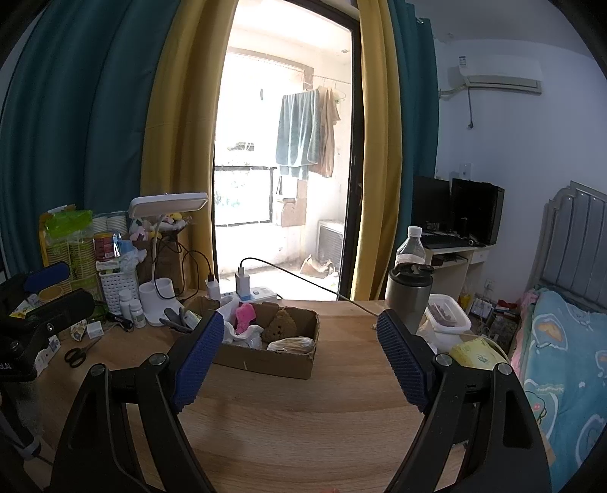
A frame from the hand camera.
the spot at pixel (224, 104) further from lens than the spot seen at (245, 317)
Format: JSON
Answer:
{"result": true}
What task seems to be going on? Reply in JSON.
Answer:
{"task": "sorting or tidying items on a desk"}
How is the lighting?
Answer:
Bright daylight from behind, with the balcony overexposed
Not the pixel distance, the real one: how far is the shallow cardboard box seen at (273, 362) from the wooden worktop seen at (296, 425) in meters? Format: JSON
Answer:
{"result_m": 0.1}
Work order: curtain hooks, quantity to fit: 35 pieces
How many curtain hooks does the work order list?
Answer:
The work order lists 35 pieces.
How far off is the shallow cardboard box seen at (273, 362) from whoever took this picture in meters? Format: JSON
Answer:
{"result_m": 0.3}
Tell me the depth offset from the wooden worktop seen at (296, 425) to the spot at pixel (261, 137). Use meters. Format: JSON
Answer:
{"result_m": 1.5}
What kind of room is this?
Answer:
It looks like a bedroom with a wooden desk in front of a balcony door.
